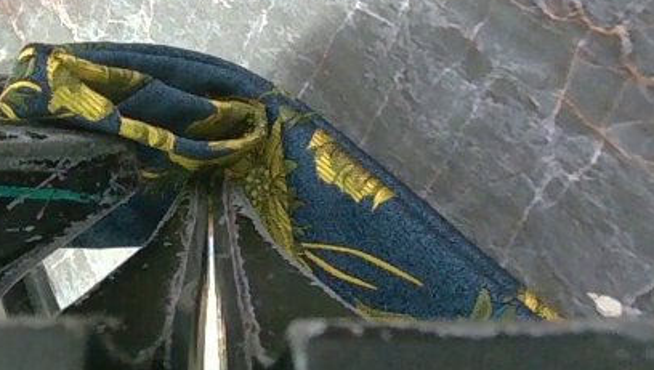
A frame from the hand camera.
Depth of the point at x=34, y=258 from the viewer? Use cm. ~11.6 centimetres
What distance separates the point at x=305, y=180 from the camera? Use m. ~0.141 metres
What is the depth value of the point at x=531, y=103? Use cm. ~12.3 centimetres
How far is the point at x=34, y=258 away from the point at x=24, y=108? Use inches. ~1.1 inches
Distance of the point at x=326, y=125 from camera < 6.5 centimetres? no
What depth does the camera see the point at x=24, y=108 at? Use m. ~0.103 metres
